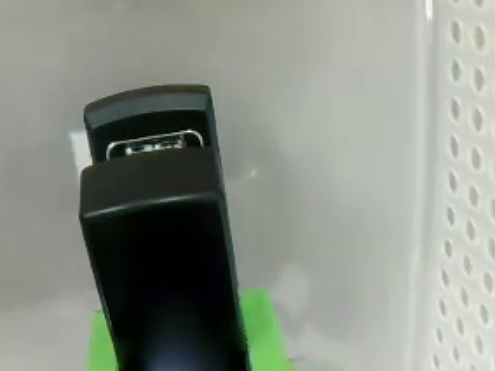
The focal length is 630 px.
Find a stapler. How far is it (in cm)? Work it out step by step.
Position in the image: (164, 307)
Edge pixels: (104, 311), (238, 291)
Apparent size = sqrt((238 - 104)^2 + (311 - 291)^2) = 135 px
True size ≈ 2.6 cm
Distance from the camera = focal length * true size / apparent size = 630 * 2.6 / 135 = 12.1 cm
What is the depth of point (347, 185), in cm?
19.6
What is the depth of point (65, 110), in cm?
17.9
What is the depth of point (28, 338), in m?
0.203
